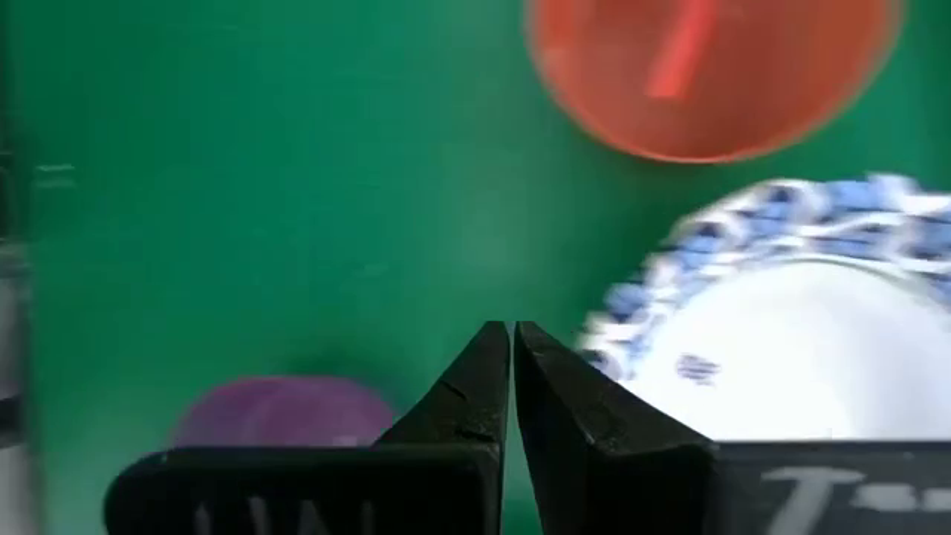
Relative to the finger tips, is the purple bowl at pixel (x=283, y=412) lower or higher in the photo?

In the photo, the purple bowl at pixel (x=283, y=412) appears lower than the finger tips.

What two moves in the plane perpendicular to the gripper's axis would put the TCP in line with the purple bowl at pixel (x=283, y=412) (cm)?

To line the gripper up with the purple bowl at pixel (x=283, y=412) in its own frame, it should move 10.6 centimetres to the left and 9.8 centimetres down.

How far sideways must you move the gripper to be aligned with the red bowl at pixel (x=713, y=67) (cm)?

9.5 centimetres to the right.

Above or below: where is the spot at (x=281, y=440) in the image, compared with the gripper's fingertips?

In the image, the spot at (x=281, y=440) is below the gripper's fingertips.

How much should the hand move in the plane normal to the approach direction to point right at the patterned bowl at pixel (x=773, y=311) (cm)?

Move the gripper 11.4 centimetres to the right and 3.1 centimetres down.

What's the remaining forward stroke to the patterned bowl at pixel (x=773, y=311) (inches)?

Approximately 3.3 inches.

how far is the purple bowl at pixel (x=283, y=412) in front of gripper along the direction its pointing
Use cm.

About 10.6 centimetres, forward only.

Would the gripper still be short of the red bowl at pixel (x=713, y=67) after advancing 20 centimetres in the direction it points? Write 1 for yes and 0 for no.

0

